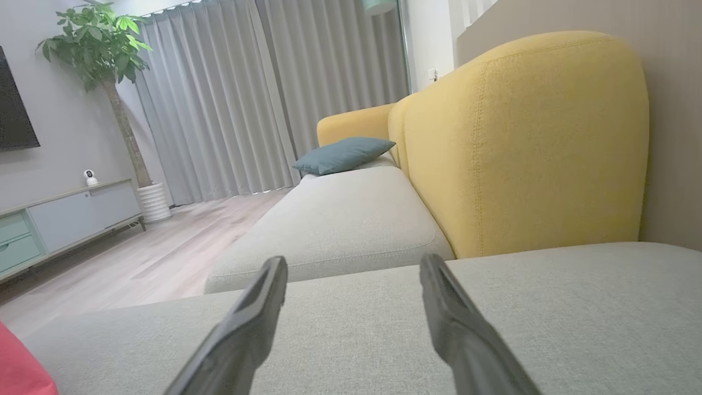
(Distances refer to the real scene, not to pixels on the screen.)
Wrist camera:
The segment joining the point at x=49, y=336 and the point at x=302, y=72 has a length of 3.58 metres.
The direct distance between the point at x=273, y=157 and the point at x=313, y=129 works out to 0.56 metres.
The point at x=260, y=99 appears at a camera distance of 3.78 metres.
